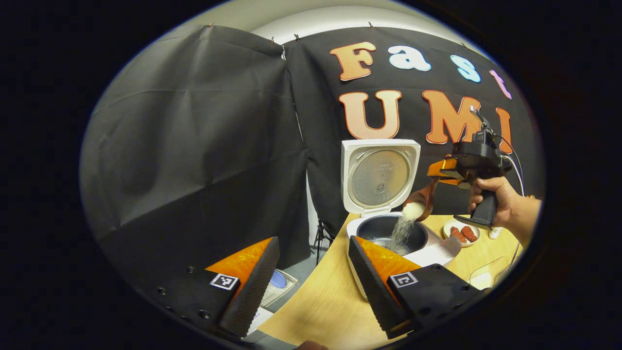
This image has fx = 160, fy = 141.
depth of the spot at [314, 294] (cm)	31
depth of the spot at [366, 105] (cm)	70
depth of the spot at [226, 119] (cm)	50
depth of the spot at [290, 106] (cm)	85
